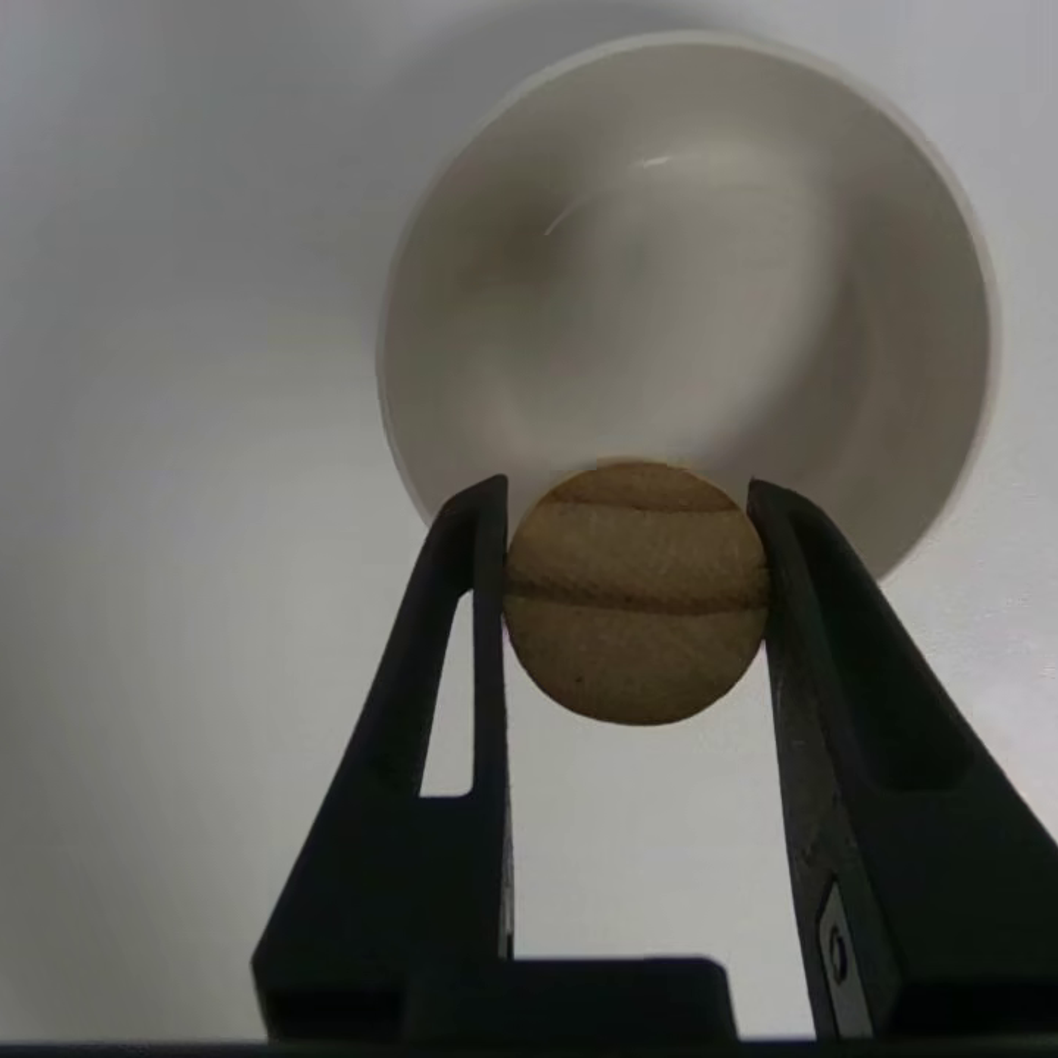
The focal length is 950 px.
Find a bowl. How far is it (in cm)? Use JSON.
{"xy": [917, 265], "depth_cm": 18.9}
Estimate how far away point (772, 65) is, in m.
0.171
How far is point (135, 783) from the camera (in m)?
0.282
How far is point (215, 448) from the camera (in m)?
0.260
